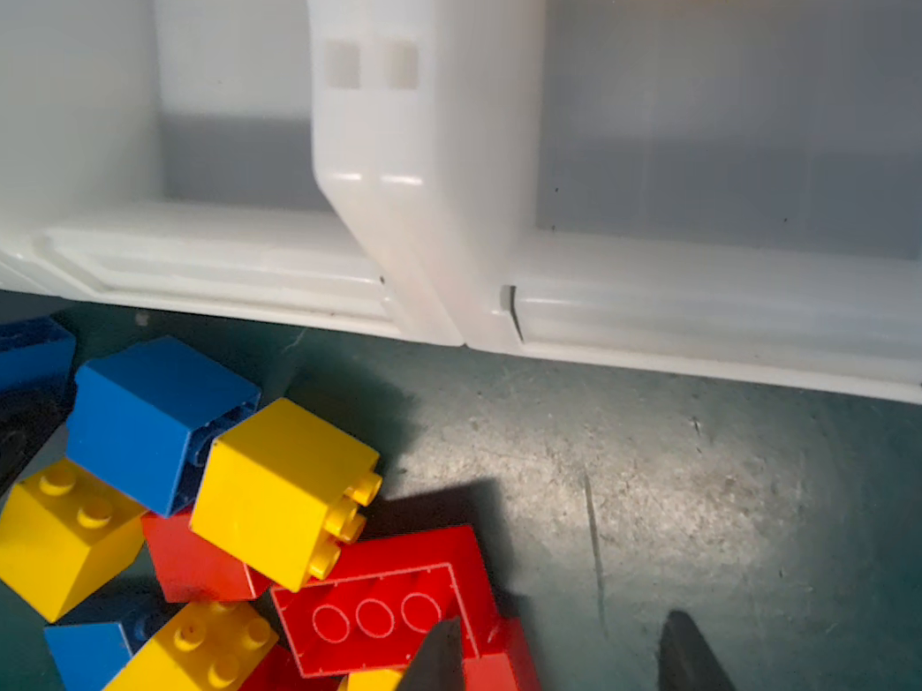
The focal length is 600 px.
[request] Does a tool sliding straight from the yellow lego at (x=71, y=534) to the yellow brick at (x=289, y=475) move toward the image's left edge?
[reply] no
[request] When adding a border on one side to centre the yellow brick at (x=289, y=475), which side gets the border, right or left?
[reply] left
